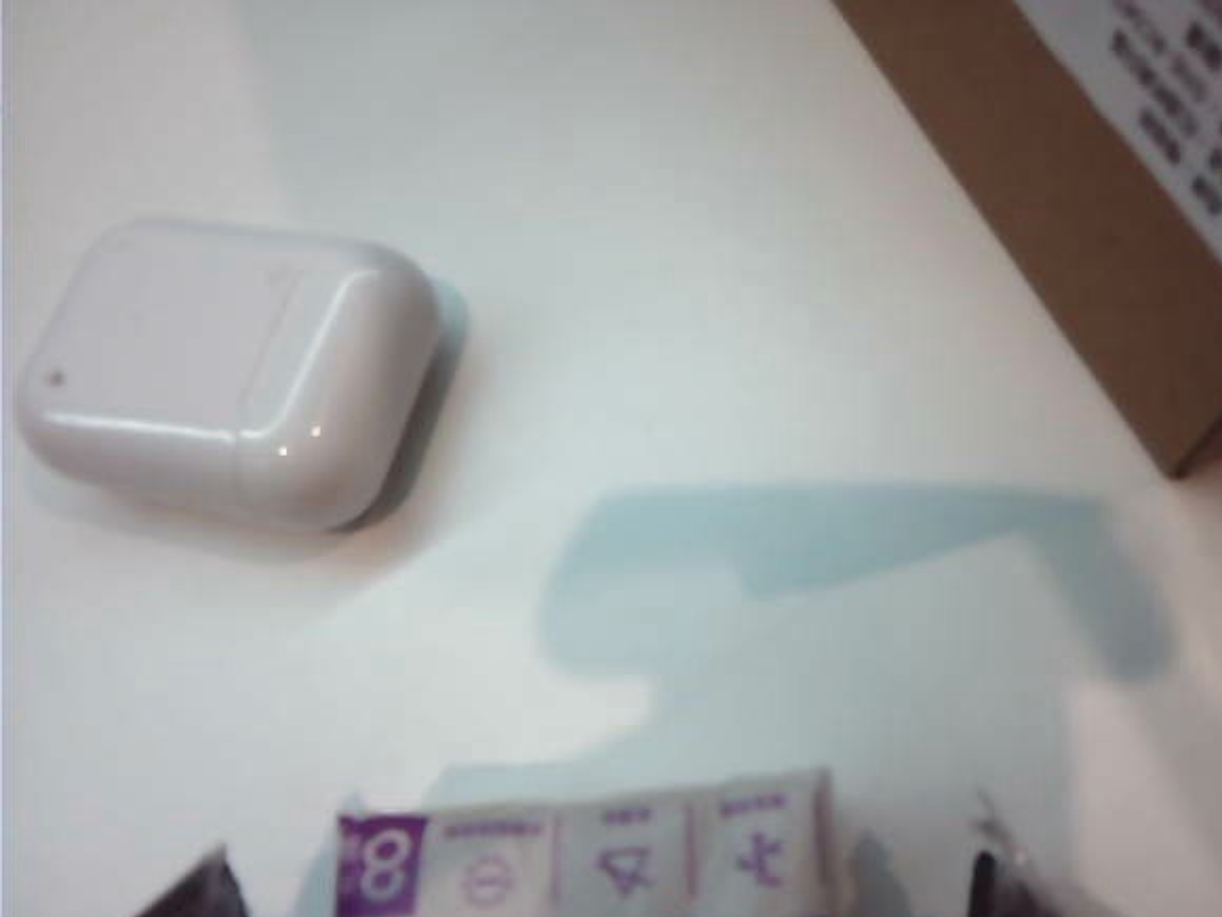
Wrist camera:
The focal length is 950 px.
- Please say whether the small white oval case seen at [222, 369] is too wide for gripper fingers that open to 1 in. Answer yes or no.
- Yes
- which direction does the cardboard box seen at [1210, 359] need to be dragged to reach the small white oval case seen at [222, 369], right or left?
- Left
